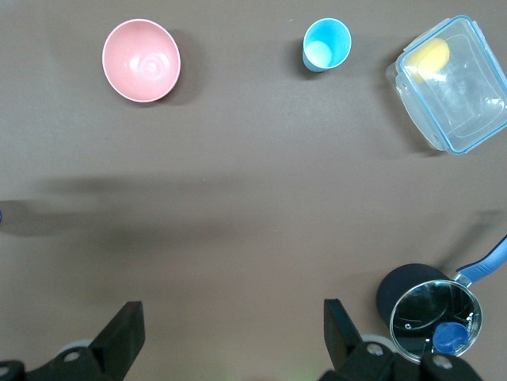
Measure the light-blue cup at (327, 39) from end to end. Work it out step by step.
Real span ≈ 9.0 cm
Opposite edges: (327, 18), (327, 69)
Span in the image = 69 − 18 = 51 px
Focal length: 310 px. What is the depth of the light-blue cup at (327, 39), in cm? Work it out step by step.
Depth = focal length × real span / span in the image = 310 × 9.0 / 51 = 54.7 cm
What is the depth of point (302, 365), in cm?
68.3
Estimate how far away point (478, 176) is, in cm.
60.0
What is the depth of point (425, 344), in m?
0.586
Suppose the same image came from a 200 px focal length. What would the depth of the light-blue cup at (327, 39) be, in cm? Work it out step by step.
Depth = focal length × real span / span in the image = 200 × 9.0 / 51 = 35.3 cm
